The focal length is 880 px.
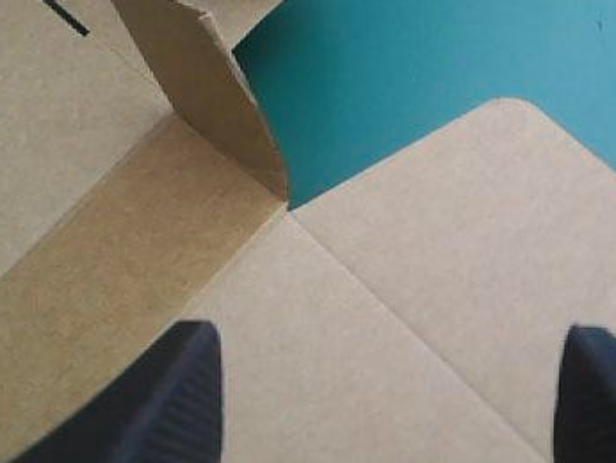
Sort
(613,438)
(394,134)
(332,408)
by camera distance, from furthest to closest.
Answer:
(394,134) > (332,408) > (613,438)

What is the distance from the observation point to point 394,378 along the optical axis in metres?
0.340

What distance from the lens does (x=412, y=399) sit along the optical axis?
33.7 centimetres

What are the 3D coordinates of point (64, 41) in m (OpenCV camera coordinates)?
(-0.115, -0.090, 0.422)

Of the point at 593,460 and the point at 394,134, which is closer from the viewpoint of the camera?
the point at 593,460

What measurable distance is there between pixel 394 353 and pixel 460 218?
0.221ft

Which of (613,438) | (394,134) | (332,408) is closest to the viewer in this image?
(613,438)

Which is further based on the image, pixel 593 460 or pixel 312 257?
pixel 312 257

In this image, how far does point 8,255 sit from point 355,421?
0.169 m

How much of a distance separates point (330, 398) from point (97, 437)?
0.819 ft

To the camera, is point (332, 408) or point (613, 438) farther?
point (332, 408)

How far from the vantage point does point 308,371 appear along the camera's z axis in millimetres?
340

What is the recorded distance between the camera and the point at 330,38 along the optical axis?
0.443 meters

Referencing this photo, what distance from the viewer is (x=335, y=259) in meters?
0.361

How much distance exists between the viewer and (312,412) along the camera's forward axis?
0.334 meters

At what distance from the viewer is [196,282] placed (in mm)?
369

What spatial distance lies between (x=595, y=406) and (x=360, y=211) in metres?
0.270

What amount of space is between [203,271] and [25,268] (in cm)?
7.9

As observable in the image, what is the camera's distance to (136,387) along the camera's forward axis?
0.102 metres

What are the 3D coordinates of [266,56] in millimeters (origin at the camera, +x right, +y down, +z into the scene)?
(-22, -90, 446)

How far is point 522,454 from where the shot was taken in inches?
12.97

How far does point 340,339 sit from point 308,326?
13mm

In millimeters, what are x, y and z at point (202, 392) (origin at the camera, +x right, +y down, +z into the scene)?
(-13, 20, 112)
